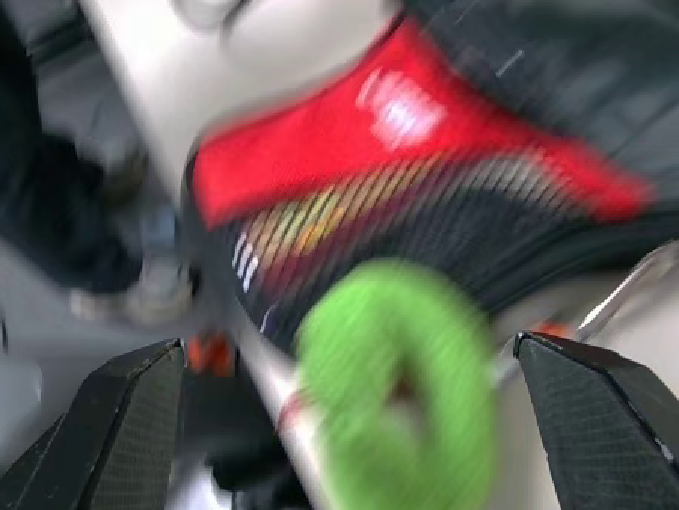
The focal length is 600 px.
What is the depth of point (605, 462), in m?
0.08
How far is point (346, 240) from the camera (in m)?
0.19
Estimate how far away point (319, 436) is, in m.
0.16
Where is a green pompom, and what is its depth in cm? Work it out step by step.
Position in the image: (394, 323)
Opposite edges: (318, 406), (490, 396)
Apparent size = √((490 - 318)² + (406 - 396)²) = 172 px
True size ≈ 4.6 cm
Depth = focal length × true size / apparent size = 600 × 4.6 / 172 = 16.0 cm
